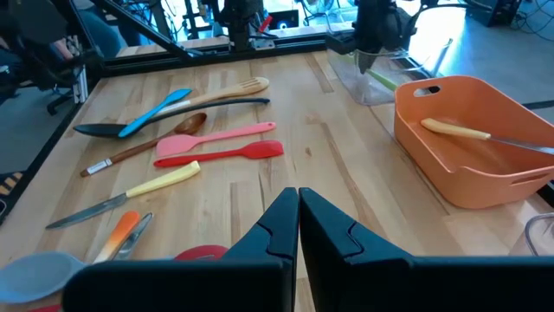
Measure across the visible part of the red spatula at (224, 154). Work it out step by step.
True span ~ 20.7 cm
Opposite edges: (154, 164), (283, 146)
Span in pixels = sqrt((283 - 154)**2 + (164 - 146)**2) = 130 px
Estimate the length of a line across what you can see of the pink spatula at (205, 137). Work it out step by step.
True span ~ 20.0 cm
Opposite edges: (155, 149), (269, 122)
Span in pixels = sqrt((269 - 155)**2 + (149 - 122)**2) = 117 px
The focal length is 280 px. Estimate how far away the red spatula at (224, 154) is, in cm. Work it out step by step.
Depth = focal length * true span / span in pixels = 280 * 20.7 / 130 = 44.6 cm
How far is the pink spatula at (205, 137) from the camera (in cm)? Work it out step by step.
Depth = focal length * true span / span in pixels = 280 * 20.0 / 117 = 47.9 cm
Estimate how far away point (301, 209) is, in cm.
9.2
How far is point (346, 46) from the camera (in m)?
0.510
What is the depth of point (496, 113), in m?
0.408
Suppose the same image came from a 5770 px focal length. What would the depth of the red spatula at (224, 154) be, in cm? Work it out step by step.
Depth = focal length * true span / span in pixels = 5770 * 20.7 / 130 = 918.8 cm
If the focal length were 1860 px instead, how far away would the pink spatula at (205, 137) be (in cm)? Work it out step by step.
Depth = focal length * true span / span in pixels = 1860 * 20.0 / 117 = 317.9 cm
